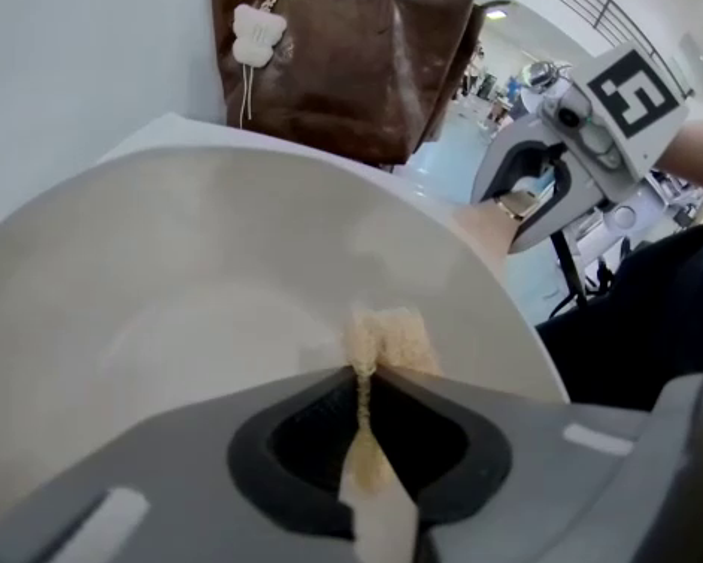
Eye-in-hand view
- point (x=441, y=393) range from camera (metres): 0.079
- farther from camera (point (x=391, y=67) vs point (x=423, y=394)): point (x=391, y=67)
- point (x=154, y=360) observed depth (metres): 0.127
